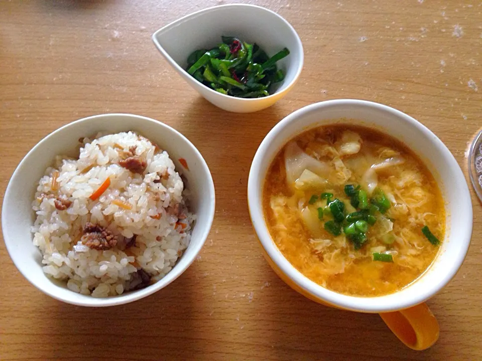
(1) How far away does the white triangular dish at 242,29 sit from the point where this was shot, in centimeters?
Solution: 36.8cm
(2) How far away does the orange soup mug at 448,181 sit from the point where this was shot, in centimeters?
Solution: 30.4cm
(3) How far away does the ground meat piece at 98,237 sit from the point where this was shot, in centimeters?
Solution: 29.3cm
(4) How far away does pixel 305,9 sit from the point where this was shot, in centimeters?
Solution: 39.2cm
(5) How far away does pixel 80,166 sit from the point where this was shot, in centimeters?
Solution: 31.0cm
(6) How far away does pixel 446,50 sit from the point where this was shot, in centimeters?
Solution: 38.5cm
